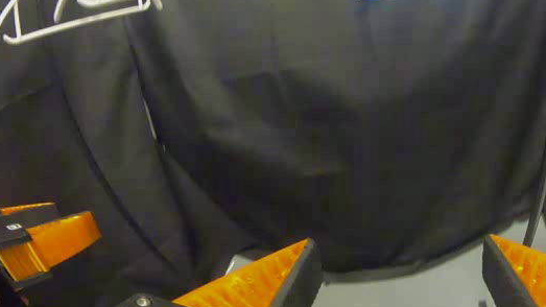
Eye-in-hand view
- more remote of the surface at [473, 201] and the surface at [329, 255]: the surface at [329, 255]
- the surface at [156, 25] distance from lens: 110.6 cm
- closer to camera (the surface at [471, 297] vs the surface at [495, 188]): the surface at [471, 297]
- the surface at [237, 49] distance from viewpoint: 103.7 cm
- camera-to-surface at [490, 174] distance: 102.8 cm
